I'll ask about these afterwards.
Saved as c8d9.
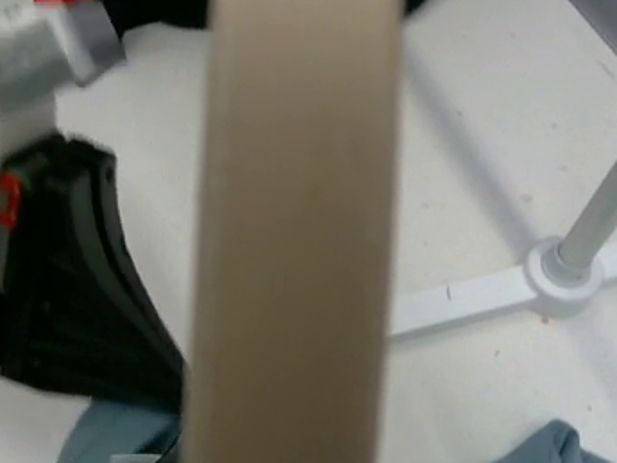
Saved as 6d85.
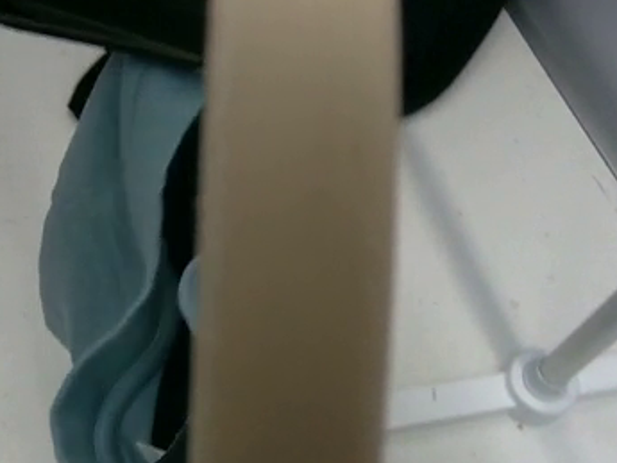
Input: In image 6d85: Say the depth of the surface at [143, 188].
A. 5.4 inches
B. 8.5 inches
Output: B
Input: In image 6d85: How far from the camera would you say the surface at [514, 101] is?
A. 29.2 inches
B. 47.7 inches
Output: A
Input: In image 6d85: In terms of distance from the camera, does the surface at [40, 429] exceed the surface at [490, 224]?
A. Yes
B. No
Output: B
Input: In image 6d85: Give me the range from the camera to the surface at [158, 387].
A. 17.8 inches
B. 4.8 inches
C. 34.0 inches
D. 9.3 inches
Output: D
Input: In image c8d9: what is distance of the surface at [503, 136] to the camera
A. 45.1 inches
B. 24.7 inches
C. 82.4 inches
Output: B
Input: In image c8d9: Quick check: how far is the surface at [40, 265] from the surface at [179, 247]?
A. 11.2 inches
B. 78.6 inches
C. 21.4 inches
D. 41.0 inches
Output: A
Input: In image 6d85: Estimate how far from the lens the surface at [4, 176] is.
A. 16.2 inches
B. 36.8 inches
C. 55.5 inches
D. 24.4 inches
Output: D
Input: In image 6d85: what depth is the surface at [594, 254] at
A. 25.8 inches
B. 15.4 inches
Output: A
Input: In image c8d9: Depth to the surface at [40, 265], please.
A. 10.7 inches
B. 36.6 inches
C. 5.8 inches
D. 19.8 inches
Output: A
